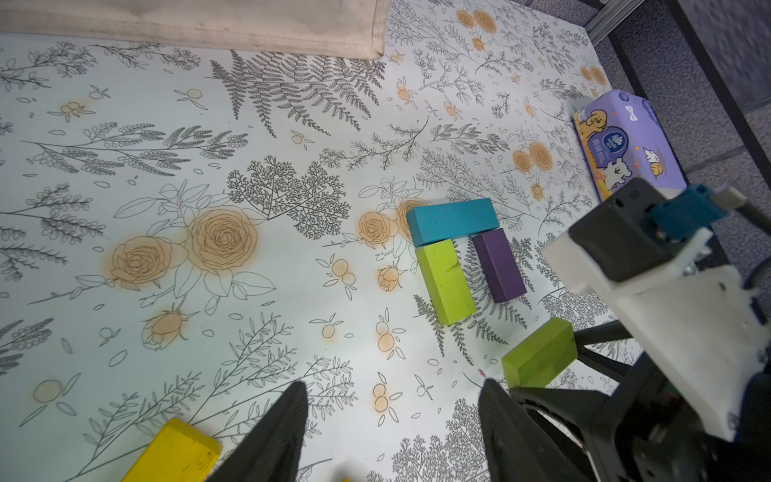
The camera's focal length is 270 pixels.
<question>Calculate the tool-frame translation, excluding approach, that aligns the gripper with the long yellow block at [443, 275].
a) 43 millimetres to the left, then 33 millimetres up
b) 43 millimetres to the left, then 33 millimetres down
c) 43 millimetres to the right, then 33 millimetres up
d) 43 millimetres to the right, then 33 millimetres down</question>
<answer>d</answer>
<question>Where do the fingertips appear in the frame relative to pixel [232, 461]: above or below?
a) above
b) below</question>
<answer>a</answer>
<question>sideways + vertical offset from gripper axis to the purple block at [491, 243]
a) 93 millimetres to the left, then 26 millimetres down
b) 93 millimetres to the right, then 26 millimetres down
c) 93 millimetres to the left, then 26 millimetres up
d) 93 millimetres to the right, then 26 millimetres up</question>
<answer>b</answer>
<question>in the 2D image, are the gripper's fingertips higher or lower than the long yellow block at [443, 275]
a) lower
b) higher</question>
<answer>a</answer>
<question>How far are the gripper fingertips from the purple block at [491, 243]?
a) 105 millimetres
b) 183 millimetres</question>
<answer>b</answer>
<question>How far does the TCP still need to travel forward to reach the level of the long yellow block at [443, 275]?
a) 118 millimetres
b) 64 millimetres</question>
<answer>a</answer>
